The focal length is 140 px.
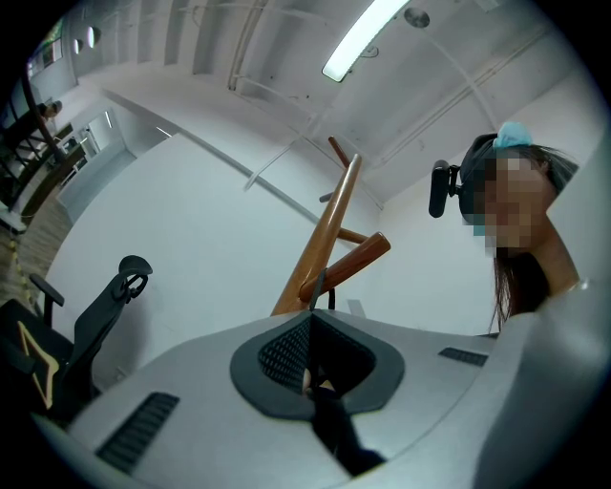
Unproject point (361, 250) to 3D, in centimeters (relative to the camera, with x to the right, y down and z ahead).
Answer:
(4.5, 0.6, 11.1)

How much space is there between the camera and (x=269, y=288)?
0.903 meters

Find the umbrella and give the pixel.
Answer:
(334, 431)

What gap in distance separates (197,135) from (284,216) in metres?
1.163

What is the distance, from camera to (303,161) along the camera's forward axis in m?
1.417

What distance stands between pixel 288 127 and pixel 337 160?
769 mm

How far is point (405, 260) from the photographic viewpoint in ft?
3.605

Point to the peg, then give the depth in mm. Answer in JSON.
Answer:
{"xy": [348, 264], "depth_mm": 115}

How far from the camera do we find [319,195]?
1.355 m

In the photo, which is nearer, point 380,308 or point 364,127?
point 380,308

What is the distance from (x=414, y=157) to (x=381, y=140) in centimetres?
44.4

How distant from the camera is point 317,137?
1609 millimetres

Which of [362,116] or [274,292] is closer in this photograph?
[274,292]

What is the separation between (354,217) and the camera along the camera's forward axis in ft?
4.876

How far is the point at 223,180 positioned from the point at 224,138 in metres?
0.513

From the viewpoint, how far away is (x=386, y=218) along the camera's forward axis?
1.619 m

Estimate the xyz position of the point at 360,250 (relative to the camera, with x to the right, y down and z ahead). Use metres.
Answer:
(0.044, 0.006, 0.112)

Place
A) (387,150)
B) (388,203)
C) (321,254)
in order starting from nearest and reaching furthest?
(321,254), (387,150), (388,203)

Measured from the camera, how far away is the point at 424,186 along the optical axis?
1268 millimetres
